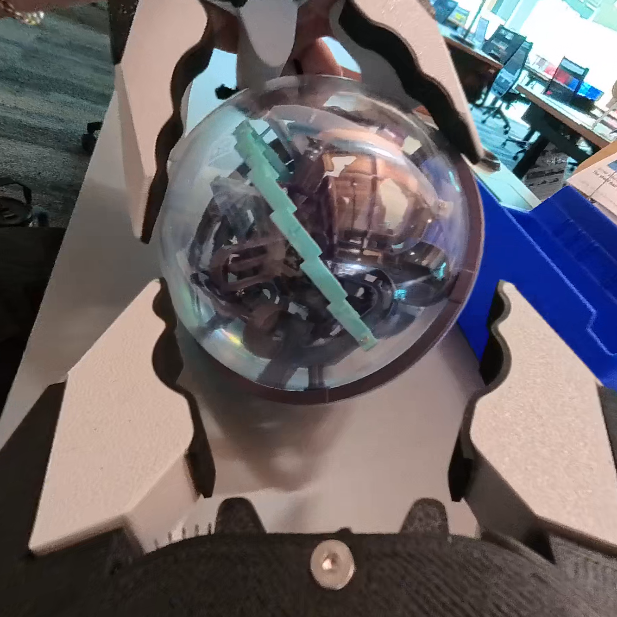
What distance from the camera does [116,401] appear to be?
0.08 meters

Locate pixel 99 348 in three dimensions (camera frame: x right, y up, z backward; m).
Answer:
(-0.051, -0.010, -0.096)

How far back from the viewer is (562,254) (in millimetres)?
438

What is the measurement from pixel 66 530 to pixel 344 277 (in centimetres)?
10.7

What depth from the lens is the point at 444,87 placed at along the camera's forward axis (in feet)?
0.53

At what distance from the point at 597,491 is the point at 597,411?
0.02 m

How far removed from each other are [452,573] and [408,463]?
7.44 inches

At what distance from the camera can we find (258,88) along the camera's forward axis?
161 millimetres

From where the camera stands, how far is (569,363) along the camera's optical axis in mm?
85

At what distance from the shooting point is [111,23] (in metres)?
0.14

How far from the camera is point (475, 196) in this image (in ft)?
0.53

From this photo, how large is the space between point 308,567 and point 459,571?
2.0 centimetres

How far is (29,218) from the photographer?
85.6 centimetres

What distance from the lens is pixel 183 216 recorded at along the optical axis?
0.508 feet

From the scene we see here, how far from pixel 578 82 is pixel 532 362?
4957 millimetres

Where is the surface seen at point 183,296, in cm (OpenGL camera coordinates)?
(-5.1, 0.5, -16.0)

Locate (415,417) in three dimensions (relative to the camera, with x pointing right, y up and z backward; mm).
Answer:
(73, -73, -248)
